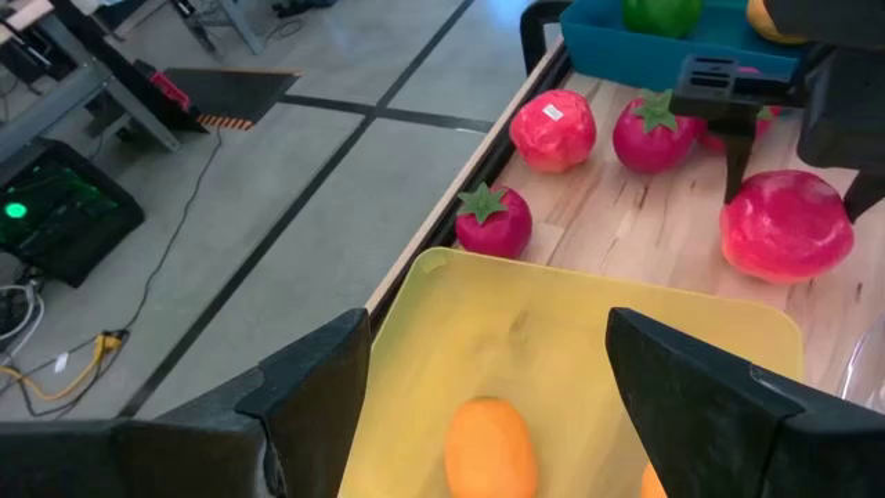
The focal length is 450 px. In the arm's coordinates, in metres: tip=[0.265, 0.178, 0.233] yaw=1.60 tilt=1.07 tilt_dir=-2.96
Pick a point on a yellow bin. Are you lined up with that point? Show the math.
Yellow bin: at (492, 331)
Going straight down, the gripper lands: below the picture
Error right in the picture ≈ -0.040 m
Error up in the picture ≈ 0.137 m
Picture right, in the arm's axes = (cos(yaw), sin(yaw)) = (cos(1.60), sin(1.60)) = (-0.029, 1.000)
Picture up, in the arm's axes = (-sin(yaw), cos(yaw)) = (-1.000, -0.029)
Move = error right × picture right + error up × picture up = -0.040 × (-0.029, 1.000) + 0.137 × (-1.000, -0.029) = (-0.136, -0.044) m
New position = tip + move = (0.265, 0.178) + (-0.136, -0.044) = (0.129, 0.134) m
Length of the move = √((-0.136)² + (-0.044)²) = 0.143 m
Lined up (within 0.02 m)? 0.143 ≥ 0.02, so no
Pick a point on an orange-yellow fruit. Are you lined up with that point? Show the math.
Orange-yellow fruit: at (490, 454)
Going straight down, the gripper lands: below the picture
Error right in the picture ≈ -0.039 m
Error up in the picture ≈ 0.026 m
Picture right, in the arm's axes = (cos(yaw), sin(yaw)) = (cos(1.60), sin(1.60)) = (-0.029, 1.000)
Picture up, in the arm's axes = (-sin(yaw), cos(yaw)) = (-1.000, -0.029)
Move = error right × picture right + error up × picture up = -0.039 × (-0.029, 1.000) + 0.026 × (-1.000, -0.029) = (-0.025, -0.040) m
New position = tip + move = (0.265, 0.178) + (-0.025, -0.040) = (0.240, 0.138) m
Length of the move = √((-0.025)² + (-0.040)²) = 0.047 m
Lined up (within 0.02 m)? 0.047 ≥ 0.02, so no
